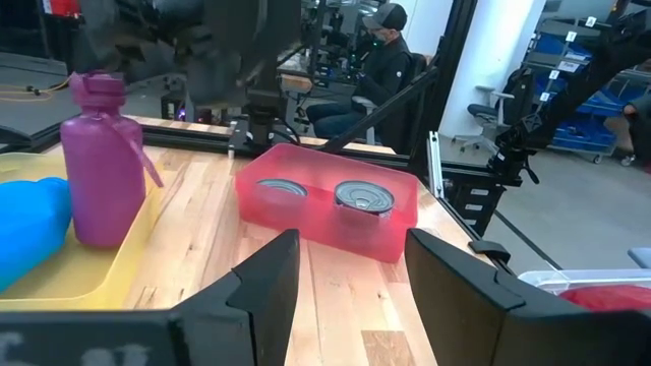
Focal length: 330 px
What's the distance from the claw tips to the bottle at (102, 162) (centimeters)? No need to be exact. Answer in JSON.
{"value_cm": 31}

